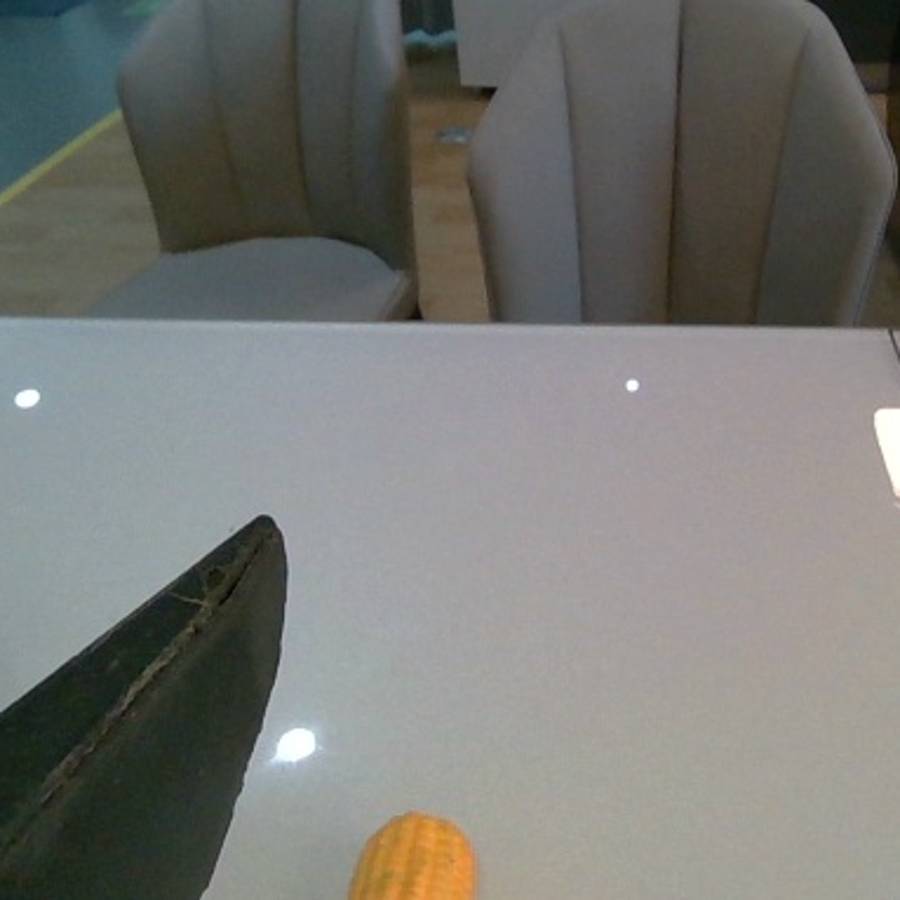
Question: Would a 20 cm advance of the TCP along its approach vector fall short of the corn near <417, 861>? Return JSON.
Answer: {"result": false}

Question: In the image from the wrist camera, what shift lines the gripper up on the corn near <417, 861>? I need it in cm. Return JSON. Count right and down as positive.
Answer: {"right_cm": -7.9, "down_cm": 29.5}

